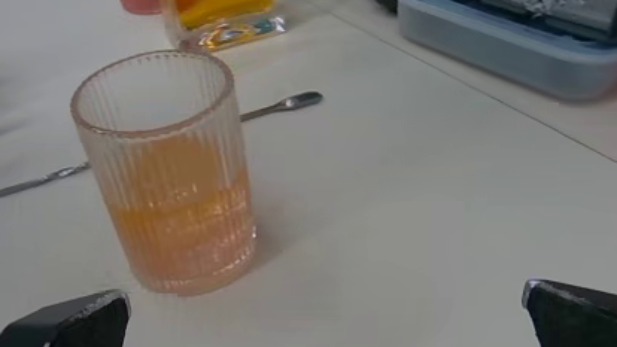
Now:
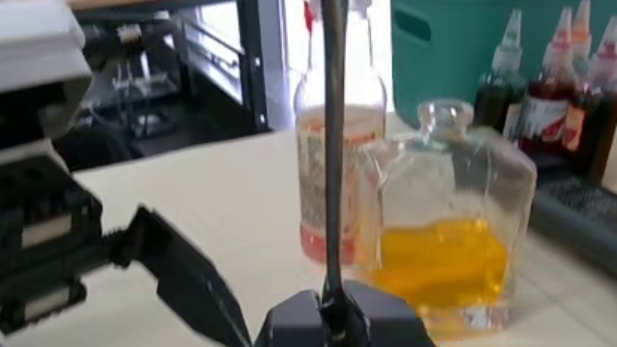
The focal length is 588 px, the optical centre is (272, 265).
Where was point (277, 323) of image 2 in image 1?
on the gripper
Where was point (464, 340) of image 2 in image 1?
[252, 42]
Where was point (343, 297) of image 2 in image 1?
on the gripper
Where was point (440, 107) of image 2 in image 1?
out of view
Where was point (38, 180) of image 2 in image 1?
out of view
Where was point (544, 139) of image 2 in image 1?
out of view
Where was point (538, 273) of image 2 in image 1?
out of view
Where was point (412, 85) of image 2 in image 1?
out of view
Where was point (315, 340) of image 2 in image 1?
on the gripper
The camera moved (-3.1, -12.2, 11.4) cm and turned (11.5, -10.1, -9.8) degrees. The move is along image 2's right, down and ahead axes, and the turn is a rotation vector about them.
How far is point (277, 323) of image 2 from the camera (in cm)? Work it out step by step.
Same point in image 1: it moves with the camera, so can't triangulate
Depth ≈ 7.7 cm
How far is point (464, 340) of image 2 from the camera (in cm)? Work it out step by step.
Same point in image 1: (252, 42)
Lens distortion: small
Corrected for the turn = (252, 42) rotated by (-11.5, 10.1, 9.8) degrees = (382, 175)
Disparity in y = 175 - 340 = -165 px
Pixels from centre = 175 - 265 = -90 px
Depth = (focal length × move down - pixels from centre × move ahead) / disparity = (588 × (-12.2) - (-90) × 11.4) / (-165) = (-7173.6 - (-1026)) / (-165) = -6147.6 / (-165) = 37.3 cm
